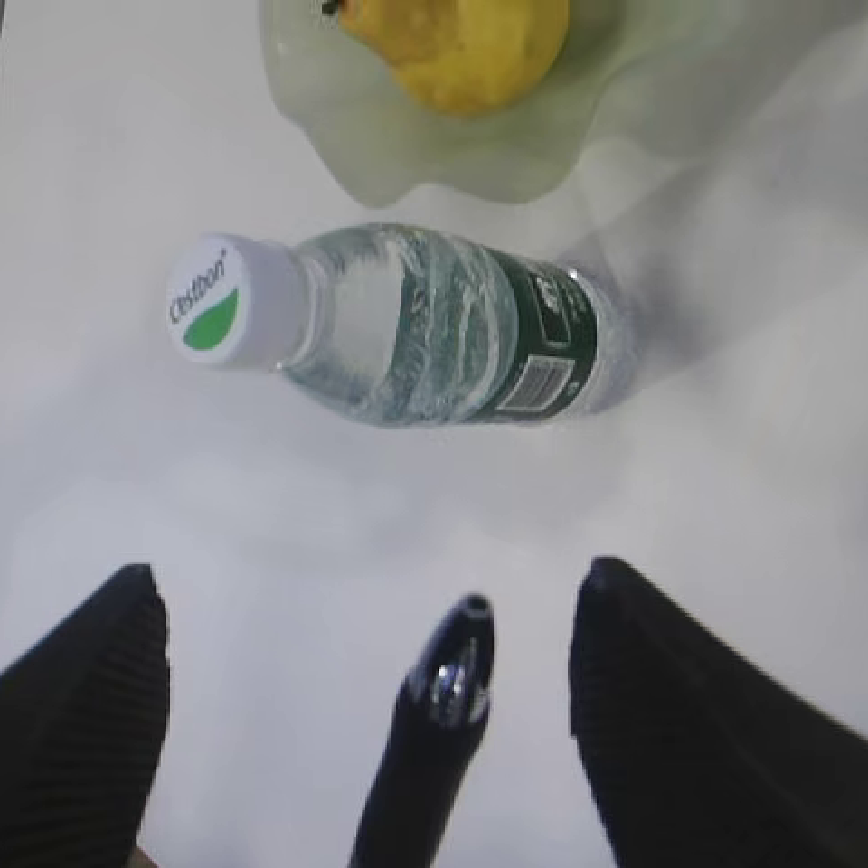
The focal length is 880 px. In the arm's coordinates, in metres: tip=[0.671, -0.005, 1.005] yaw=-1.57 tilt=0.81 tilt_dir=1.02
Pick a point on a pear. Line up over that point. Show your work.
Pear: at (462, 44)
Going straight down, the gripper lands at: (806, 457)
Gap right in the image ≈ -0.100 m
Gap up in the image ≈ 0.141 m
Image right, in the arm's axes = (cos(yaw), sin(yaw)) = (cos(-1.57), sin(-1.57)) = (0.001, -1.000)
Image up, in the arm's axes = (-sin(yaw), cos(yaw)) = (1.000, 0.001)
Move = gap right × image right + gap up × image up = -0.100 × (0.001, -1.000) + 0.141 × (1.000, 0.001) = (0.141, 0.100) m
Goal = tip + move = (0.671, -0.005) + (0.141, 0.100) = (0.812, 0.095) m
Distance to move = √(0.141² + 0.100²) = 0.173 m
Lined up before the move (within 0.02 m)? 0.173 ≥ 0.02, so no
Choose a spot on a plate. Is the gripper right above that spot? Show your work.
Plate: at (386, 152)
Going straight down, the gripper lands at: (806, 457)
Gap right in the image ≈ -0.140 m
Gap up in the image ≈ 0.112 m
Image right, in the arm's axes = (cos(yaw), sin(yaw)) = (cos(-1.57), sin(-1.57)) = (0.001, -1.000)
Image up, in the arm's axes = (-sin(yaw), cos(yaw)) = (1.000, 0.001)
Move = gap right × image right + gap up × image up = -0.140 × (0.001, -1.000) + 0.112 × (1.000, 0.001) = (0.112, 0.140) m
Goal = tip + move = (0.671, -0.005) + (0.112, 0.140) = (0.783, 0.135) m
Distance to move = √(0.112² + 0.140²) = 0.179 m
Lined up (within 0.02 m)? 0.179 ≥ 0.02, so no
